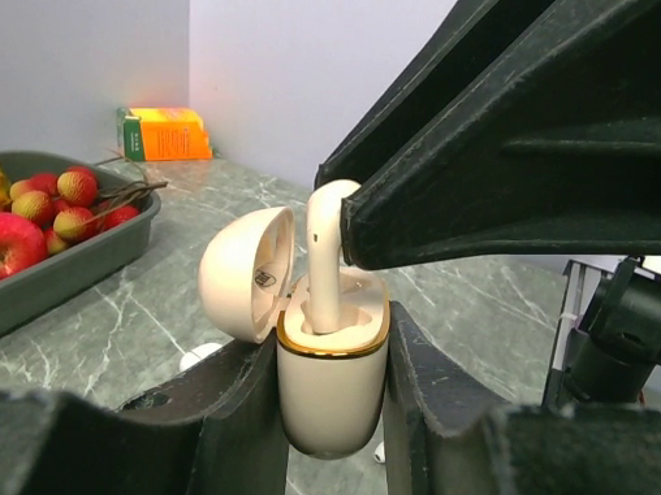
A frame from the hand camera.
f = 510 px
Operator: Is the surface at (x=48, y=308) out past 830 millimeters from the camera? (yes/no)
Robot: No.
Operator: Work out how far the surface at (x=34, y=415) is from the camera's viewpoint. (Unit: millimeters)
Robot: Approx. 35 millimeters.
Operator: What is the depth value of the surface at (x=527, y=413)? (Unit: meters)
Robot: Approx. 0.033 meters.
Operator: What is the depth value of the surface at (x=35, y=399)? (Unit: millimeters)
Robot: Approx. 36 millimeters.
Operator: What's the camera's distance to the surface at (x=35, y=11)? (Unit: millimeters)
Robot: Approx. 683 millimeters.
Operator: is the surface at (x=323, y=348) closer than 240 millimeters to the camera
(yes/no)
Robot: Yes.
